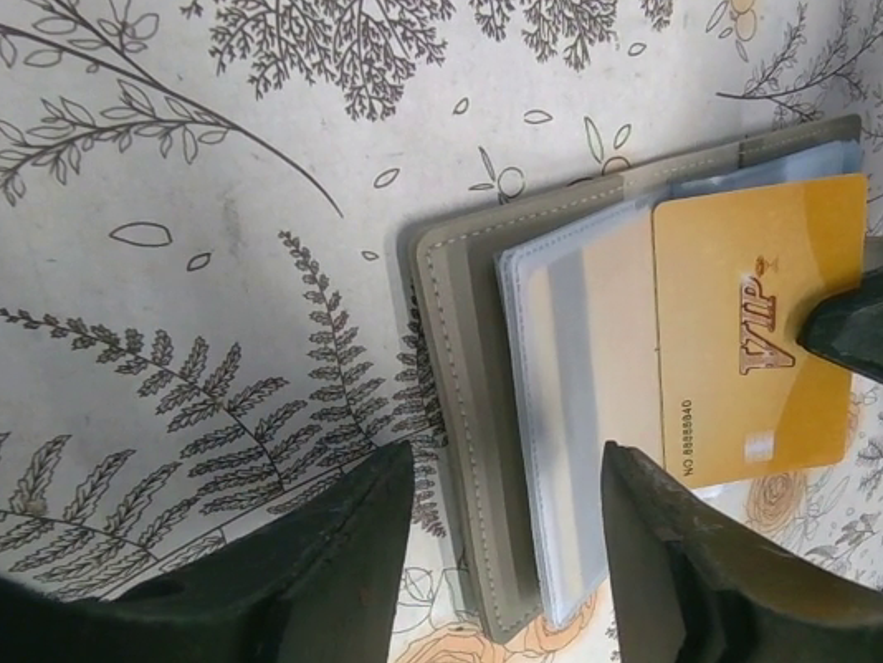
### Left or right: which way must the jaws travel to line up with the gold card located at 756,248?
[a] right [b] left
[a] right

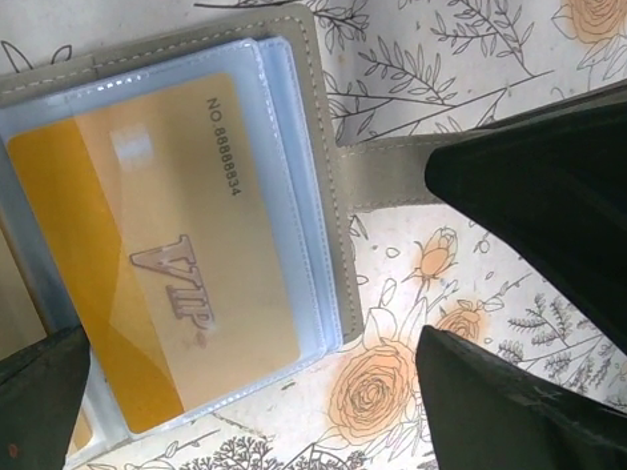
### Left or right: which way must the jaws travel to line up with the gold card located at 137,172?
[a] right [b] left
[b] left

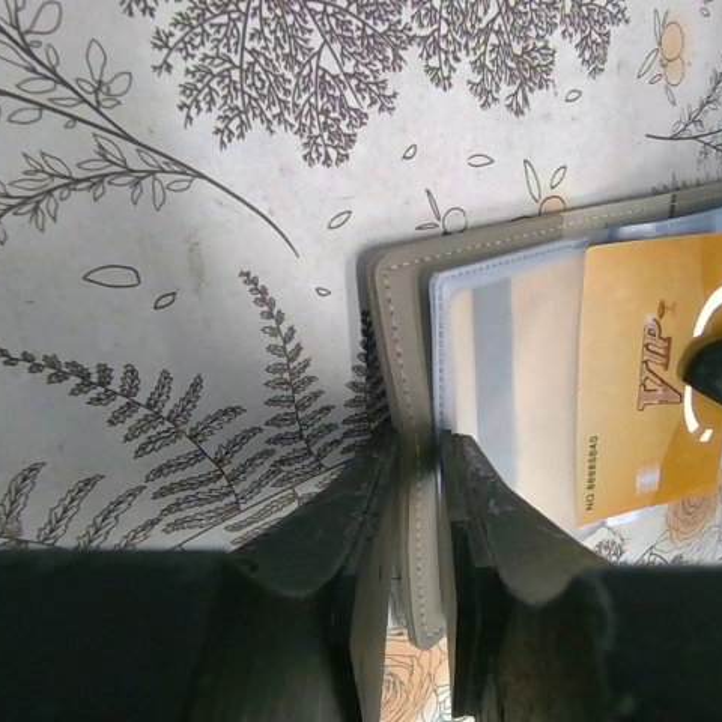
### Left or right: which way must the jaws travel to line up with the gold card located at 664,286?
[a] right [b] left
[a] right

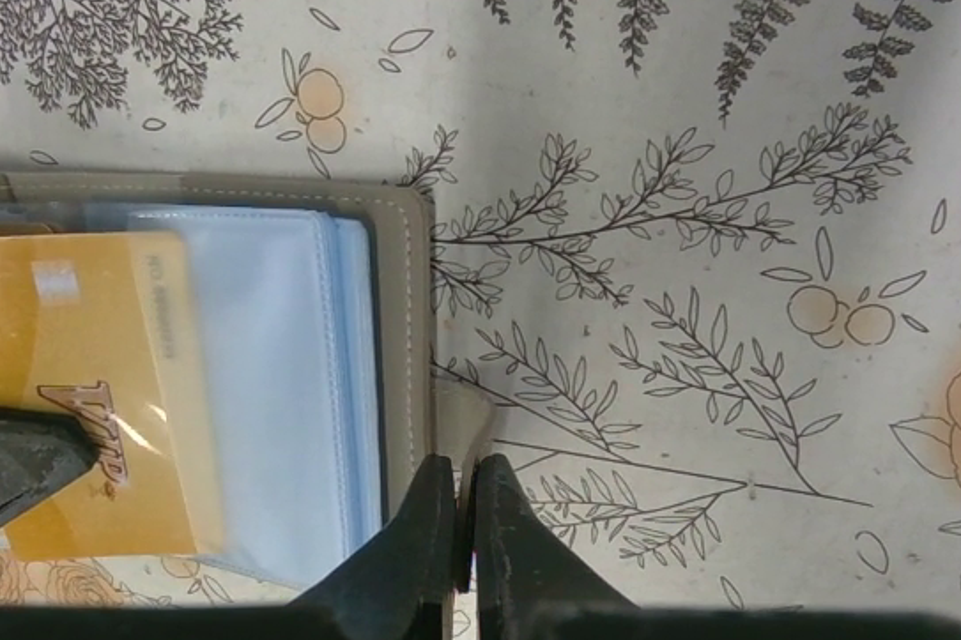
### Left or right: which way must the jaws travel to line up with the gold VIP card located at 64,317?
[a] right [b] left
[b] left

